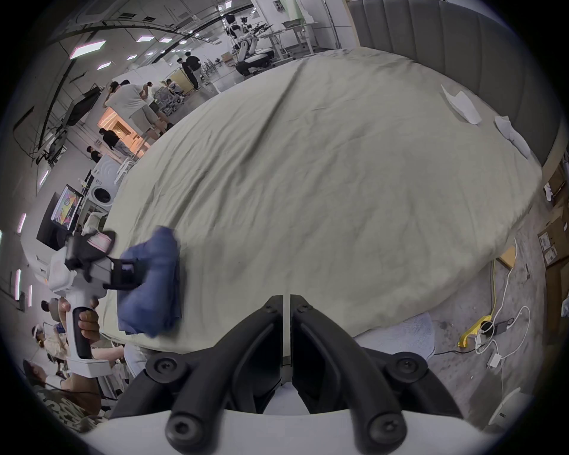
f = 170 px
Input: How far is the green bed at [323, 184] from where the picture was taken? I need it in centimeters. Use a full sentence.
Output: The distance from the camera to the green bed at [323, 184] is 21.9 centimetres.
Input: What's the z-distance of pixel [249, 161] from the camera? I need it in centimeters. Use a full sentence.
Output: Pixel [249, 161] is at a depth of 29.6 centimetres.
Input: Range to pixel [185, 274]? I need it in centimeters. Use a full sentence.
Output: The range from the camera to pixel [185, 274] is 23.8 centimetres.
